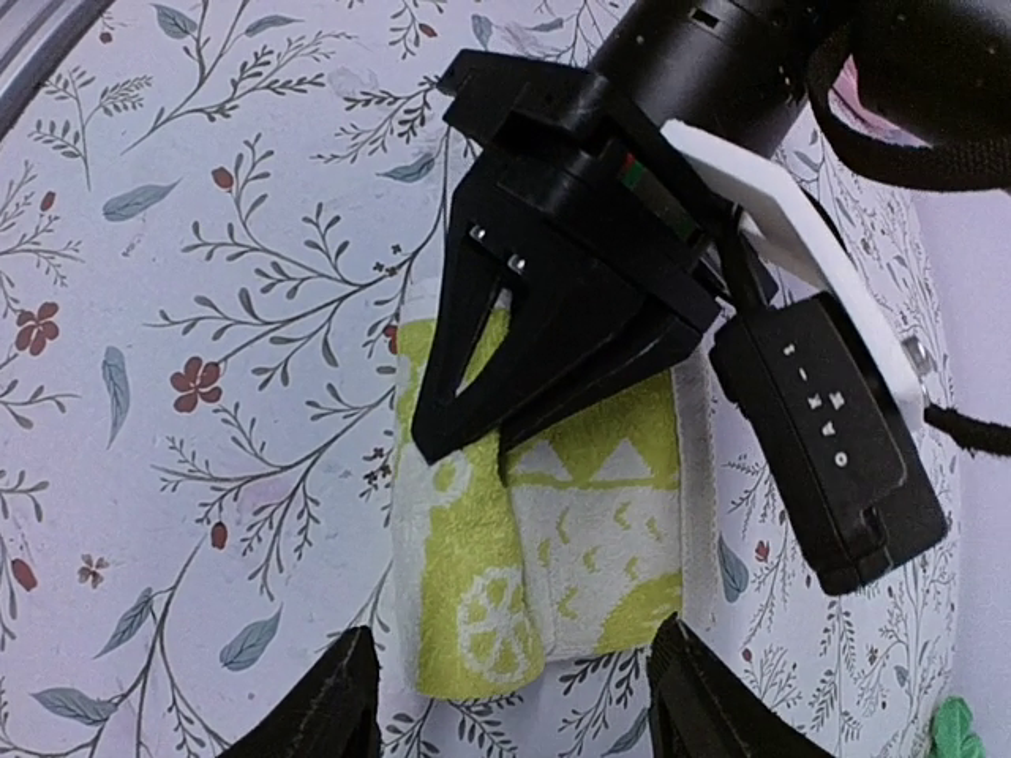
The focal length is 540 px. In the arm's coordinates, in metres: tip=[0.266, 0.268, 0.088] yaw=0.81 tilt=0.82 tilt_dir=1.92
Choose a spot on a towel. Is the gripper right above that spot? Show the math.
Towel: at (539, 556)
Where the gripper would land: (441, 616)
Gap right in the picture ≈ 0.040 m
Gap up in the picture ≈ 0.013 m
Picture right, in the arm's axes = (cos(yaw), sin(yaw)) = (cos(0.81), sin(0.81)) = (0.689, 0.724)
Picture up, in the arm's axes = (-sin(yaw), cos(yaw)) = (-0.724, 0.689)
Move = gap right × picture right + gap up × picture up = 0.040 × (0.689, 0.724) + 0.013 × (-0.724, 0.689) = (0.018, 0.038) m
New position = tip + move = (0.266, 0.268) + (0.018, 0.038) = (0.284, 0.306) m
Distance to move = √(0.018² + 0.038²) = 0.042 m
Lined up (within 0.02 m)? 0.042 ≥ 0.02, so no
